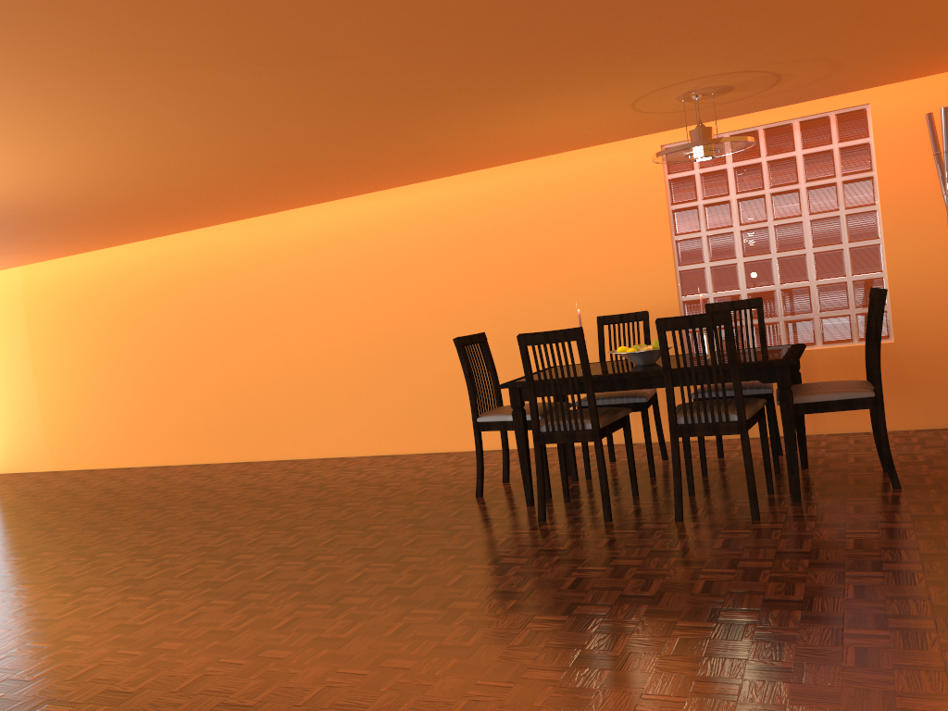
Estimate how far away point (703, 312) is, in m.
3.627
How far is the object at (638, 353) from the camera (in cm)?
377.3
